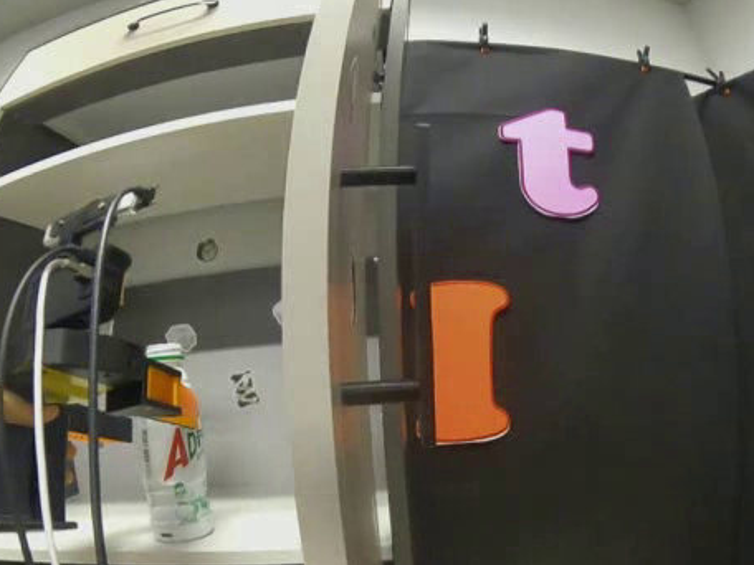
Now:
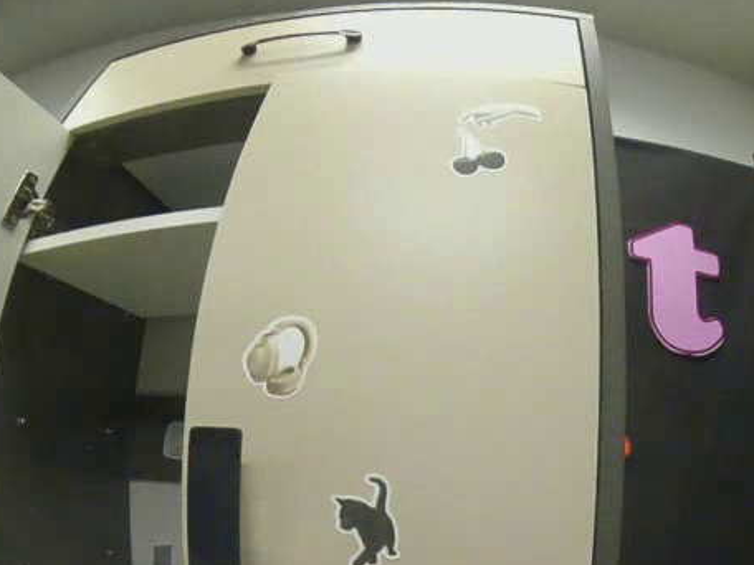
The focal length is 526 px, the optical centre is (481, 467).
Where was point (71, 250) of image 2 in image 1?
[6, 190]
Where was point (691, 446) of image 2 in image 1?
[567, 302]
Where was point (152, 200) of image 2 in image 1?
[69, 143]
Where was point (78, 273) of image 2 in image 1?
[12, 208]
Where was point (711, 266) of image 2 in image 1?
[585, 143]
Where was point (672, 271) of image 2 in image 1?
[543, 148]
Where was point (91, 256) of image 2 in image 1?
[22, 194]
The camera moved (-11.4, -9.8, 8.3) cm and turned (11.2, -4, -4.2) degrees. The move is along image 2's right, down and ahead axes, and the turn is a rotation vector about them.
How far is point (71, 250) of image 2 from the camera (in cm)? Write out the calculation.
Match in image 1: (6, 190)
Lens distortion: too large to triangulate
Estimated depth ~ 30.5 cm
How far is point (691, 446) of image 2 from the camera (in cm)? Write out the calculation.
Match in image 1: (567, 302)
Lens distortion: too large to triangulate
Estimated depth ~ 79.9 cm
